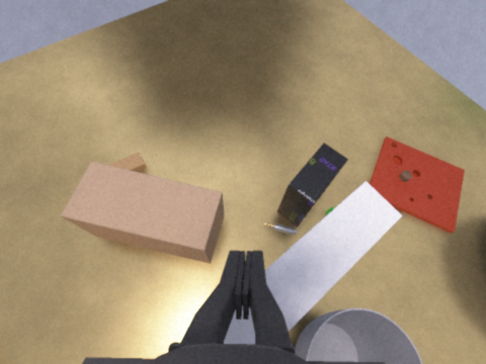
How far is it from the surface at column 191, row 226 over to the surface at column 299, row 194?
roughly 0.115 m

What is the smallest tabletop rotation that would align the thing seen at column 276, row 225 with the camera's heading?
roughly 77 degrees

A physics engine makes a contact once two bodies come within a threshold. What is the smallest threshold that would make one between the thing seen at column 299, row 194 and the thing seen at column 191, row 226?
roughly 0.070 m

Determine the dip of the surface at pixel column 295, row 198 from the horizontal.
roughly 90 degrees

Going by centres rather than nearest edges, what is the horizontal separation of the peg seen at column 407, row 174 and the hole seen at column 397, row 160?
roughly 0.029 m

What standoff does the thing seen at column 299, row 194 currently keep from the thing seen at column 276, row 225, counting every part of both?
roughly 0.005 m

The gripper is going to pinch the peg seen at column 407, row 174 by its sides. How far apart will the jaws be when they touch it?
roughly 0.015 m

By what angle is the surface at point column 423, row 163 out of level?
roughly 0 degrees

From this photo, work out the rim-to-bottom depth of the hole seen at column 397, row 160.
roughly 0.005 m

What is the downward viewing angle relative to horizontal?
roughly 65 degrees

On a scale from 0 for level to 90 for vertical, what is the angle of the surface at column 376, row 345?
roughly 81 degrees

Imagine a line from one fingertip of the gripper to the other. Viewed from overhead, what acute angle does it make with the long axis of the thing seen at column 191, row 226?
roughly 11 degrees

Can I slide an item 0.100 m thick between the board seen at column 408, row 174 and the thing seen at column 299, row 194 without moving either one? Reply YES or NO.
NO

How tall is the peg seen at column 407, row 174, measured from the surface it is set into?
roughly 0.009 m

